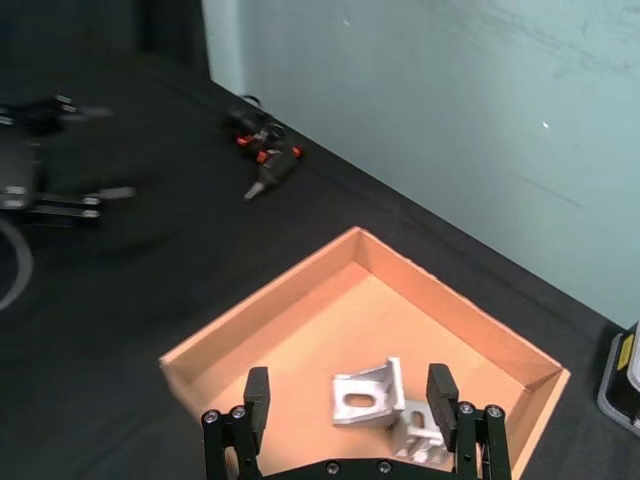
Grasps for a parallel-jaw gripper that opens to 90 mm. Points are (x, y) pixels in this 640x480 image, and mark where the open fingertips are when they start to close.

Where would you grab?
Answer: [[233, 149], [302, 145]]

